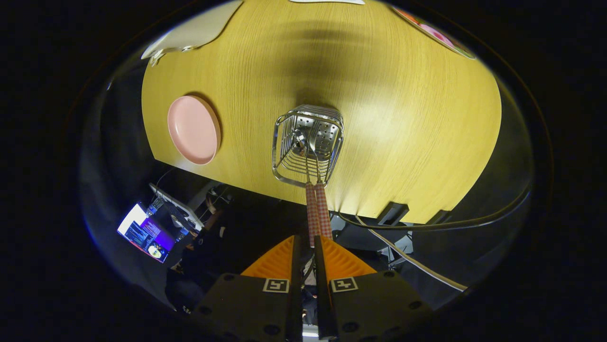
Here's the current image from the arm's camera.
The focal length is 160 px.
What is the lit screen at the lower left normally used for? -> Displaying images or information
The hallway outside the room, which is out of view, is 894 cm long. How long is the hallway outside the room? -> 894 cm
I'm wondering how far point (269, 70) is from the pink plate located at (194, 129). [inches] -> 10.3
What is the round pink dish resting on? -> The wooden table
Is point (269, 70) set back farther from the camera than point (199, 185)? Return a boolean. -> False
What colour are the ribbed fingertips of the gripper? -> Orange
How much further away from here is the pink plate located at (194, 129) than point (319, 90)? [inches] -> 3.9
